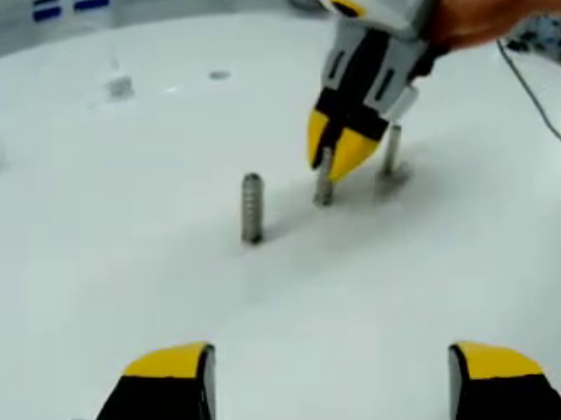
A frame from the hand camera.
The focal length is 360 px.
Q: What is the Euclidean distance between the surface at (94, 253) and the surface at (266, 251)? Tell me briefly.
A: The estimated distance from the surface at (266, 251) to the surface at (94, 253) is 5.3 inches.
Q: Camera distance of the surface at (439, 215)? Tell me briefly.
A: The z-distance from the camera to the surface at (439, 215) is 12.1 inches.
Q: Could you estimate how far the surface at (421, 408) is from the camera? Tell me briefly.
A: The surface at (421, 408) is at a depth of 6.8 inches.
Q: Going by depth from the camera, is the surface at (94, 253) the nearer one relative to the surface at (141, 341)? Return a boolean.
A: false
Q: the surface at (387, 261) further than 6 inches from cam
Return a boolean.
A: true
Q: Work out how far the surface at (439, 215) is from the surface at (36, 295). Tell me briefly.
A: The distance separating the surface at (439, 215) and the surface at (36, 295) is roughly 13.5 inches.
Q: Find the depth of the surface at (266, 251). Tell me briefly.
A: The surface at (266, 251) appears at a camera distance of 10.5 inches.
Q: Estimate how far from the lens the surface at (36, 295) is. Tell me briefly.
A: The surface at (36, 295) has a depth from the camera of 8.4 inches.
